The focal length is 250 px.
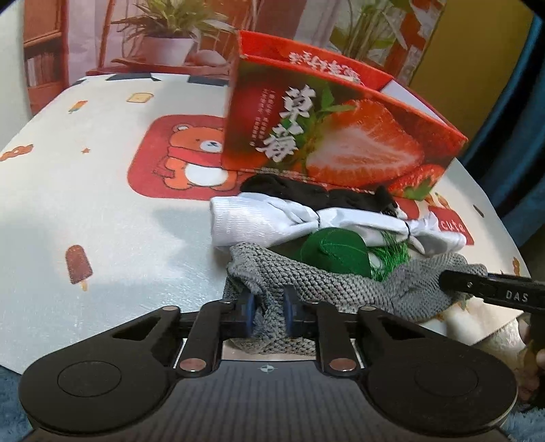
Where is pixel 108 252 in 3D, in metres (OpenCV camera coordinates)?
(-0.125, 0.018, 0.168)

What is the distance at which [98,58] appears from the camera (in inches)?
17.51

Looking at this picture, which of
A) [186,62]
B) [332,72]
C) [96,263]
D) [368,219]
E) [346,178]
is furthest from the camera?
[186,62]

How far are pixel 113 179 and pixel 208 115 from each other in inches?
6.98

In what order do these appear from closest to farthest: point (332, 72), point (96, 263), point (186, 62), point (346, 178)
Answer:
point (96, 263) < point (346, 178) < point (332, 72) < point (186, 62)

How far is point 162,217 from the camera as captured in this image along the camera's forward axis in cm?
20.3

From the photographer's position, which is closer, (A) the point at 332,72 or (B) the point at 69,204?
(B) the point at 69,204

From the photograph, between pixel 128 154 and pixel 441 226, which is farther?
pixel 441 226

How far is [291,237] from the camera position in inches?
7.02

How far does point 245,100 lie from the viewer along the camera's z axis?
200 mm

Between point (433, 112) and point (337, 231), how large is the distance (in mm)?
284

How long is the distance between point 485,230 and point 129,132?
0.605 meters

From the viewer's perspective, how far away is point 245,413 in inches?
1.69

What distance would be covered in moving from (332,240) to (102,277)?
6.64 inches

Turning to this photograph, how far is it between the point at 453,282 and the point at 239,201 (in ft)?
0.583

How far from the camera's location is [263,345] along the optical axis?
5.69 inches

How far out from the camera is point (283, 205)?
186 millimetres

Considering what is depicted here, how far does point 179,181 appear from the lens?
23.4 cm

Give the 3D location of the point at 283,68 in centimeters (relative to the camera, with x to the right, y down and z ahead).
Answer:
(1.1, -13.3, 17.9)

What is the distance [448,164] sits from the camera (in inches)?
10.67

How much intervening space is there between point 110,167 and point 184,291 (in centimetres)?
16.3

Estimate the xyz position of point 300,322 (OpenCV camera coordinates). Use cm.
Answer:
(1.2, 3.6, 9.3)

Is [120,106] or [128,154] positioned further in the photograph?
[120,106]
